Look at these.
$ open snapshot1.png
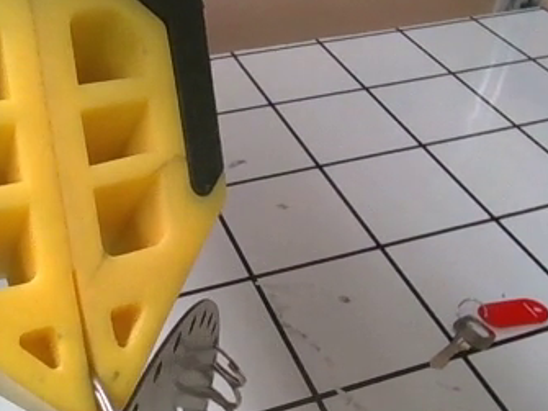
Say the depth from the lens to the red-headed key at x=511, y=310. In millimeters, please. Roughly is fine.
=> 446
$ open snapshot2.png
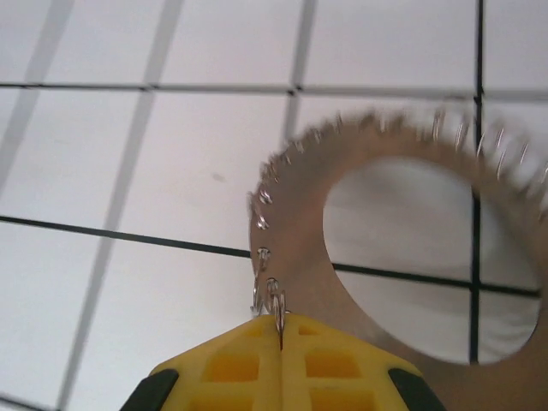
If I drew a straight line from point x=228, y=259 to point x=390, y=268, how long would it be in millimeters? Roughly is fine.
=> 84
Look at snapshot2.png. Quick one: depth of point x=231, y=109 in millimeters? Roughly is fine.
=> 209
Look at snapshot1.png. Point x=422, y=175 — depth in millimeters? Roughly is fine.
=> 554
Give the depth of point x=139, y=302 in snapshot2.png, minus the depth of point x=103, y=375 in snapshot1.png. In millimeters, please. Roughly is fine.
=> 100
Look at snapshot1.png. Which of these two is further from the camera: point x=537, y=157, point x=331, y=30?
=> point x=331, y=30
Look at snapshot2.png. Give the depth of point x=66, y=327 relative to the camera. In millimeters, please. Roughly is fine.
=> 194
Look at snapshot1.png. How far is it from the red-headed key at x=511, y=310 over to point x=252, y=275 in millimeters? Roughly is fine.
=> 171
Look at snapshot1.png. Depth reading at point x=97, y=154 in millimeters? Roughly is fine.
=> 97
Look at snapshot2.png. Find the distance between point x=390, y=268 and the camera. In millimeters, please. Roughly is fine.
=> 166
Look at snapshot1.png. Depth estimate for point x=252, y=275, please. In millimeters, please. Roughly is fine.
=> 450
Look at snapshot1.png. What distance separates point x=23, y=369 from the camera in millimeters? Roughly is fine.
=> 82
